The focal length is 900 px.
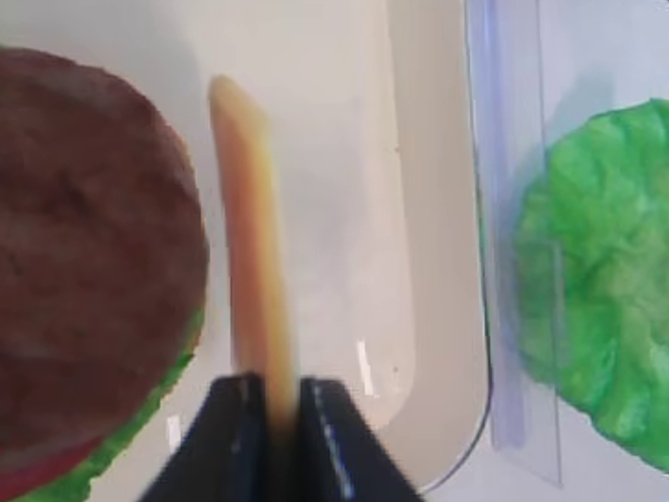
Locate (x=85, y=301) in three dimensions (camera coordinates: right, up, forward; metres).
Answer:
(-0.052, -0.011, 0.187)

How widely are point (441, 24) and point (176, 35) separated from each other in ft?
0.235

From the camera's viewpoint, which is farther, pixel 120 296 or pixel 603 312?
pixel 603 312

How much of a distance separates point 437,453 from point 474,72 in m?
0.114

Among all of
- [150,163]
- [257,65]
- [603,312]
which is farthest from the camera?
[603,312]

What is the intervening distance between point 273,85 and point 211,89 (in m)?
0.018

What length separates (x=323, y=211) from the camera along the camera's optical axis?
25.6 centimetres

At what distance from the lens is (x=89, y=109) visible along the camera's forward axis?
0.184 m

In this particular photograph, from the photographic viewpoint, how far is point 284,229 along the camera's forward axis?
252 mm

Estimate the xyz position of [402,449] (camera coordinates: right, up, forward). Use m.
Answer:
(0.021, -0.060, 0.281)

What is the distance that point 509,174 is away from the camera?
28.0 centimetres

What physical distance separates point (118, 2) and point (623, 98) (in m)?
0.168

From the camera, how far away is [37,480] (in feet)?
0.655

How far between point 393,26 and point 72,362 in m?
0.128

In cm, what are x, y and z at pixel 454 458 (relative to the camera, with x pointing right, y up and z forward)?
(3.6, -6.2, 28.0)

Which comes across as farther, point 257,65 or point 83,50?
point 257,65

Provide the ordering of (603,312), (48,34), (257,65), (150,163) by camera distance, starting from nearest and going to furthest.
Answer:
(150,163) < (48,34) < (257,65) < (603,312)

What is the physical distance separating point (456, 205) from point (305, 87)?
0.182ft

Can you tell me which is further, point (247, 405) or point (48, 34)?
point (48, 34)

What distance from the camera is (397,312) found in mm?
276

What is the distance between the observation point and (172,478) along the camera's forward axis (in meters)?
0.084

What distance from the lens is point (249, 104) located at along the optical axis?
0.237 m

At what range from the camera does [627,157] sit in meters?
0.277
